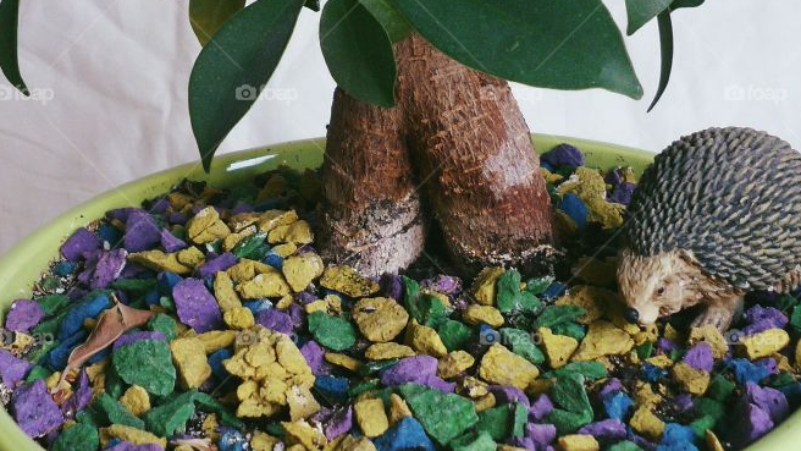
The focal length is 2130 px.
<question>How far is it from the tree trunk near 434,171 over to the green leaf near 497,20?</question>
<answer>12.3 cm.</answer>
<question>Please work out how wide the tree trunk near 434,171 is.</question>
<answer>6.4 cm.</answer>
